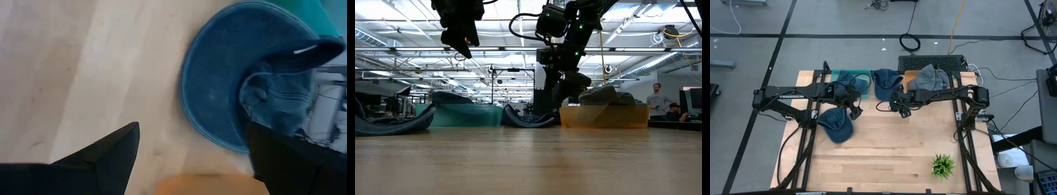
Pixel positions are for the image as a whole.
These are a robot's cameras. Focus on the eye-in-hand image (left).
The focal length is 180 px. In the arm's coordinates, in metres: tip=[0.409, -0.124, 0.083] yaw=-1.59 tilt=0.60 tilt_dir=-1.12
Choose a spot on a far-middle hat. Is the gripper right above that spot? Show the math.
Far-middle hat: at (233, 81)
Going straight down, the gripper lands at: (141, 109)
Error right in the image: about 0.119 m
Error up in the image: about 0.028 m
Image right, in the arm's axes = (cos(yaw), sin(yaw)) = (cos(-1.59), sin(-1.59)) = (-0.019, -1.000)
Image up, in the arm's axes = (-sin(yaw), cos(yaw)) = (1.000, -0.019)
Move = error right * image right + error up * image up = 0.119 * (-0.019, -1.000) + 0.028 * (1.000, -0.019) = (0.026, -0.120) m
Target = tip + move = (0.409, -0.124) + (0.026, -0.120) = (0.435, -0.244) m
Distance to move = sqrt(0.026^2 + (-0.120)^2) = 0.123 m
Lined up (within 0.02 m)? 0.123 >= 0.02, so no
